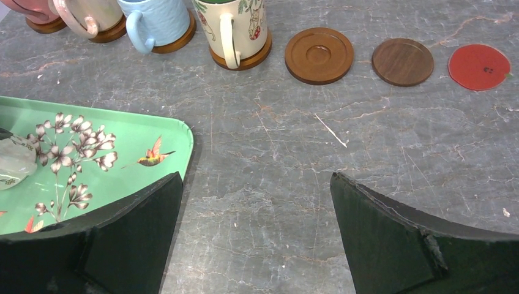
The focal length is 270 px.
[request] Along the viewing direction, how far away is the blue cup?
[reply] 41.9 centimeters.
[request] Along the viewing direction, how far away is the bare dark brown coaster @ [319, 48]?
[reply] 43.3 centimeters.
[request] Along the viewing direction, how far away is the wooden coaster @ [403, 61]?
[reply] 40.7 centimeters.
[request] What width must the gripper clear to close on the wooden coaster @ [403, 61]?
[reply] 9.0 centimeters.
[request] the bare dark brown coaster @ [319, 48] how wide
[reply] 10.7 centimeters.
